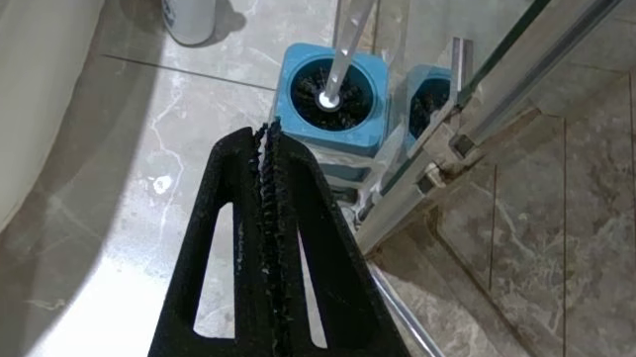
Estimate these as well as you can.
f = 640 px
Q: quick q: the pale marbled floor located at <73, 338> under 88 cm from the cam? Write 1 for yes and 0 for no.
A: 1
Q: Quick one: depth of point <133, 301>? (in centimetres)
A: That's 63.6 cm.
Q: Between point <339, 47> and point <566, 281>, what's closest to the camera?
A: The closer one is point <339, 47>.
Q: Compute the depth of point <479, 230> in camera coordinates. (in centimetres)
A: Roughly 72.1 cm.
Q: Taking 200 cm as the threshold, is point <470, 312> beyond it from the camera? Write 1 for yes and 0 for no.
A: 0
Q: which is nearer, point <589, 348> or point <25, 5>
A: Should be point <25, 5>.
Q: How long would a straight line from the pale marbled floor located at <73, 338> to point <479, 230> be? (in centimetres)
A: roughly 43.8 cm
